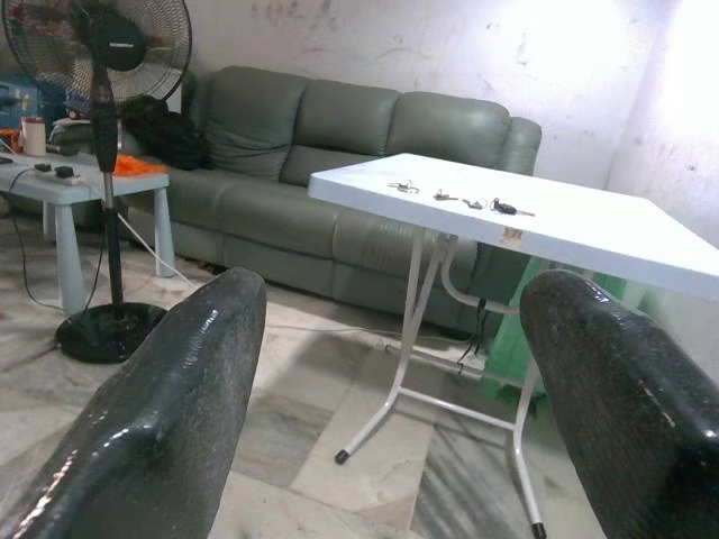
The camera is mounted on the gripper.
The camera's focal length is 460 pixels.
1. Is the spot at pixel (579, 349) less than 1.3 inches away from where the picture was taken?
no
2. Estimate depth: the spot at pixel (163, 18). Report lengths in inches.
Somewhere near 47.7 inches.
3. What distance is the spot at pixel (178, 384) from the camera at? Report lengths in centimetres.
Roughly 6.1 centimetres from the viewpoint.
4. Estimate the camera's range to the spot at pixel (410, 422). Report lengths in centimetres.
Its depth is about 132.1 centimetres.
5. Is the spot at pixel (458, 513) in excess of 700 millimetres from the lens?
yes
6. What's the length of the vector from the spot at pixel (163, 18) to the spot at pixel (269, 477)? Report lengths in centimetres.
I get 119.9 centimetres.
